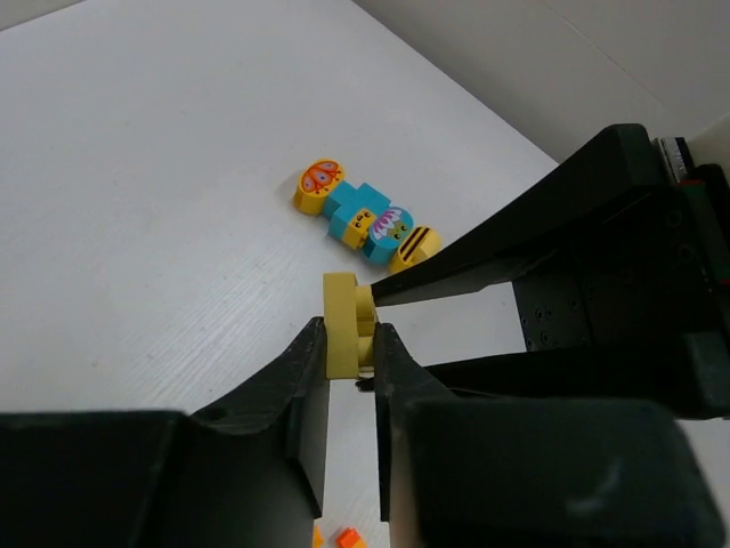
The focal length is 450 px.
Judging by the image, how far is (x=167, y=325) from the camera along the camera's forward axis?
40.3 cm

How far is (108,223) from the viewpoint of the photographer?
0.424 meters

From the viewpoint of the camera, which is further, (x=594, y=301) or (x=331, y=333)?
(x=594, y=301)

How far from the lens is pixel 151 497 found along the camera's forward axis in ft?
0.111

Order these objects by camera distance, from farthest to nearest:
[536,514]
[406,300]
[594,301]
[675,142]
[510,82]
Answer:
[510,82], [406,300], [594,301], [675,142], [536,514]

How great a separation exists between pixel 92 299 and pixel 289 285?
177 millimetres

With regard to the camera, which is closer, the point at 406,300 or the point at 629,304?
the point at 629,304

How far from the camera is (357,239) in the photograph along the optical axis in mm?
486

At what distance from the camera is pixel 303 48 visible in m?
0.626

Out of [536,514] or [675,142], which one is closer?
[536,514]

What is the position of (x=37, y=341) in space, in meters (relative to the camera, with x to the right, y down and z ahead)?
(-0.271, 0.050, 0.361)

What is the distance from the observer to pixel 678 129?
652 millimetres

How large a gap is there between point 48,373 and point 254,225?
22.7 centimetres

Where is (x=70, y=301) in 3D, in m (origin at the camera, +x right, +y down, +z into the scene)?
(-0.258, 0.019, 0.382)

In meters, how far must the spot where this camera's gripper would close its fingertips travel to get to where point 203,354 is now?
0.296

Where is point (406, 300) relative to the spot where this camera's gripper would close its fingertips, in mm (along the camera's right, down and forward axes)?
(23, -7, 45)

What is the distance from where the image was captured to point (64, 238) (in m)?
0.403

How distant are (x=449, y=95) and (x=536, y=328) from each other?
1.951 ft

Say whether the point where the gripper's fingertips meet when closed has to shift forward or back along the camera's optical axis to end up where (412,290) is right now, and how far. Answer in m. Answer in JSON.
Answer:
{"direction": "forward", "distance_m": 0.029}

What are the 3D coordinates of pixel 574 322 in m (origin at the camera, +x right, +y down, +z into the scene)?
(0.080, 0.016, 0.171)

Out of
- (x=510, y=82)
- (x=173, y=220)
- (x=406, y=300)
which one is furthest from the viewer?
(x=510, y=82)

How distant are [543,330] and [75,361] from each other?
364 millimetres

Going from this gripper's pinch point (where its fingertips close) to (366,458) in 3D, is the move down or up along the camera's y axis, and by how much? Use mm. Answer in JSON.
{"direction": "down", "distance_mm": 150}

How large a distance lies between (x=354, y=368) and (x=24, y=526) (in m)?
0.107

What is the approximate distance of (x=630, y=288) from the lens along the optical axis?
0.142m

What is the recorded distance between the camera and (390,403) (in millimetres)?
79

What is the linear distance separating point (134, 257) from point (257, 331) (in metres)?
0.135
